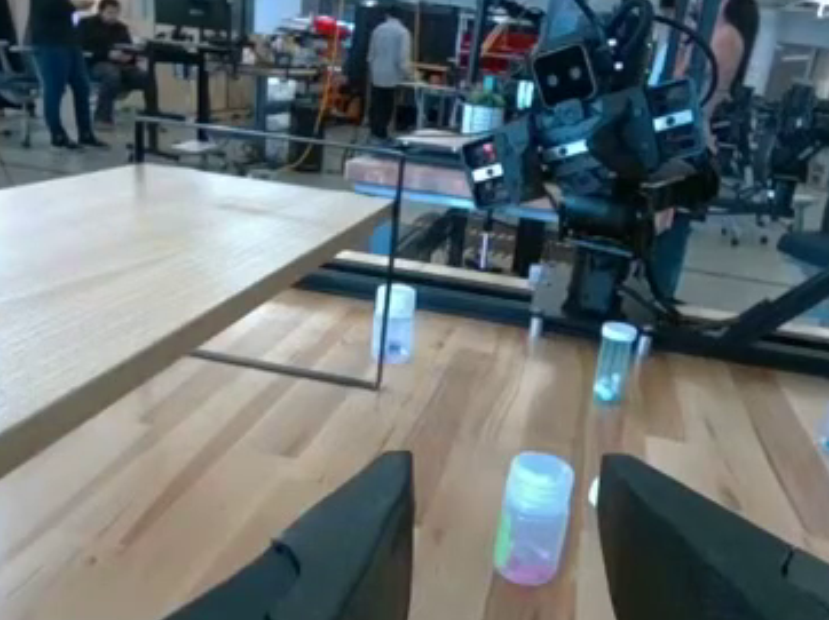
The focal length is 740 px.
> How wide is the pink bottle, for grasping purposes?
About 0.033 metres across.
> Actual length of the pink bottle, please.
About 0.069 metres.
